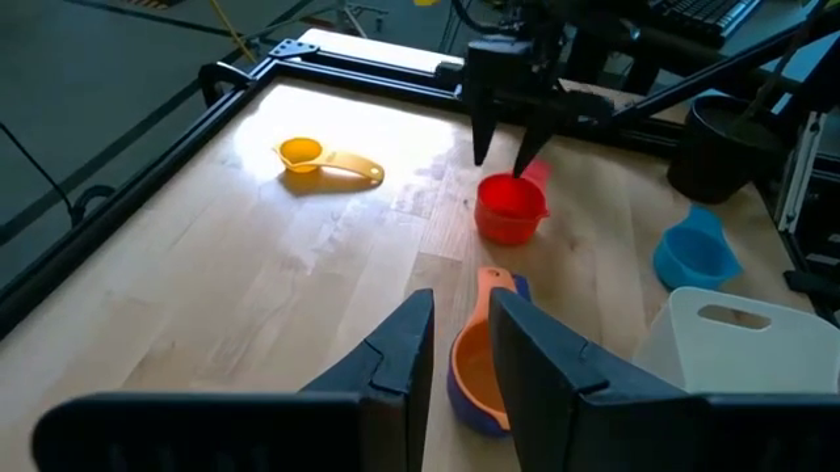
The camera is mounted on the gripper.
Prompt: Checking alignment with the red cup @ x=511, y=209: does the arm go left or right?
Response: From what I can see, right.

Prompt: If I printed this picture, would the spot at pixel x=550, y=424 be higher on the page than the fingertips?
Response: No.

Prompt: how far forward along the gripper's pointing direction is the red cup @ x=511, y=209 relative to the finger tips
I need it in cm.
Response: 36 centimeters or so.

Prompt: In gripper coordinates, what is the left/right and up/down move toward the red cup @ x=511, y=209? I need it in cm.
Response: It's 9 centimeters to the right and 7 centimeters down.

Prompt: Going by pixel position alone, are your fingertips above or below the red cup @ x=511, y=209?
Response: The fingertips appear below the red cup @ x=511, y=209 in the picture.

